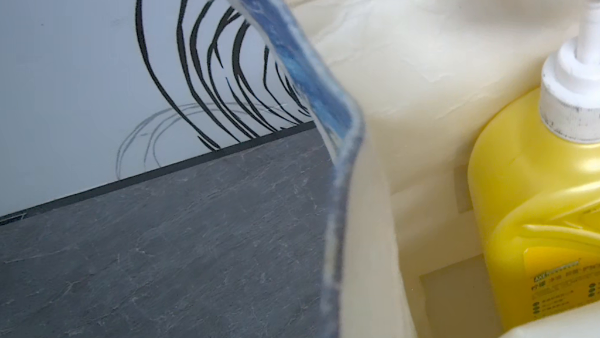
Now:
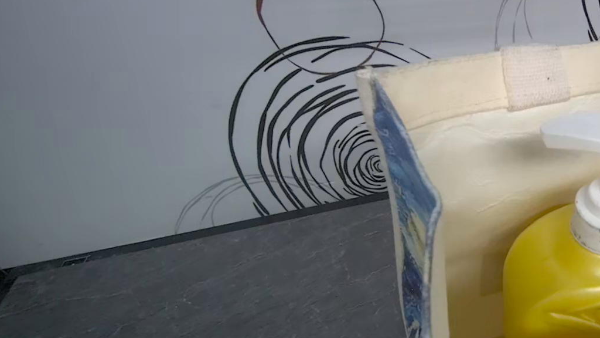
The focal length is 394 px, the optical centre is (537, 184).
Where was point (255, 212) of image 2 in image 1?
[203, 147]
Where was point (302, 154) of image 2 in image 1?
[240, 74]
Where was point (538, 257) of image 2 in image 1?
[504, 158]
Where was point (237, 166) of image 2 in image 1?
[166, 95]
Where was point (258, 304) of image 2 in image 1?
[219, 245]
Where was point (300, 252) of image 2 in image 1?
[259, 185]
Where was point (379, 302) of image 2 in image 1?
hidden
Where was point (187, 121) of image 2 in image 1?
[85, 45]
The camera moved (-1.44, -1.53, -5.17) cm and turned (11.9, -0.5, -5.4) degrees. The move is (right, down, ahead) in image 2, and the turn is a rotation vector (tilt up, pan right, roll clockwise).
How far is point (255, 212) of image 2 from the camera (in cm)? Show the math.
Same point in image 1: (203, 147)
Lens distortion: small
Without the rotation = (203, 147) rotated by (-11.9, 0.5, 5.4) degrees = (212, 198)
Disparity in x = 212 - 255 = -43 px
Pixels from centre = 212 - 537 = -325 px
Depth = (focal length · move right - pixels from centre · move ahead) / disparity = (394 · (-1.44) - (-325) · (-5.17)) / (-43) = (-567.36 - 1680.25) / (-43) = -2247.61 / (-43) = 52.3 cm
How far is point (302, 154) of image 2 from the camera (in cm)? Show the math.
Same point in image 1: (240, 74)
Lens distortion: small, but non-square pixels can throw off triangulation
Depth by eye ≈ 51.1 cm
